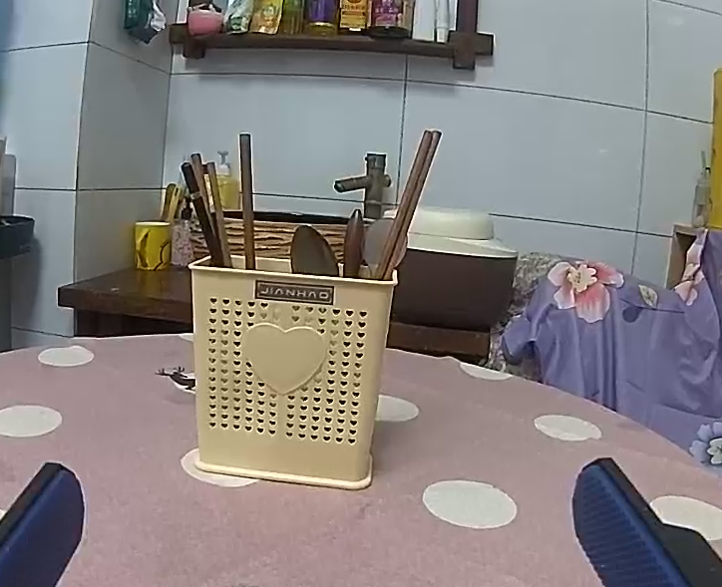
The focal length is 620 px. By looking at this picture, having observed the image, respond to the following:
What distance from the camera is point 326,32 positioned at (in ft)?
4.285

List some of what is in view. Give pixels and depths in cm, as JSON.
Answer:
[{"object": "cream utensil holder", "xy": [291, 373], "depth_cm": 41.7}]

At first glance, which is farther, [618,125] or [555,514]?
[618,125]

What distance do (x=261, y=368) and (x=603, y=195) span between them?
1.197m

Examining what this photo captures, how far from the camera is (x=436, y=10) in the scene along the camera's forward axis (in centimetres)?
128.0

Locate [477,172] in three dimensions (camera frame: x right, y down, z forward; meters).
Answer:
(0.274, -0.282, 1.404)

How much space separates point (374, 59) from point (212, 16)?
1.304 feet

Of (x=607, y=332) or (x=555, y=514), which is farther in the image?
(x=607, y=332)

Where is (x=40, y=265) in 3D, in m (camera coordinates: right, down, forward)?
(-0.650, -0.057, 1.127)

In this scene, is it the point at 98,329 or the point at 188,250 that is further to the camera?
the point at 188,250

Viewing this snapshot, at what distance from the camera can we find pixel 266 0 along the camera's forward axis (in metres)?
1.302

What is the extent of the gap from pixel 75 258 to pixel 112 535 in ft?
3.004

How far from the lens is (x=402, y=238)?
0.454 m

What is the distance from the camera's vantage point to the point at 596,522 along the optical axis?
101 millimetres

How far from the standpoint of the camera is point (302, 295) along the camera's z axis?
405mm

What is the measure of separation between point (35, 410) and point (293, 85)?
1.109m

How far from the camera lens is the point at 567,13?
1315 millimetres

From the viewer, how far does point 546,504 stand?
422mm
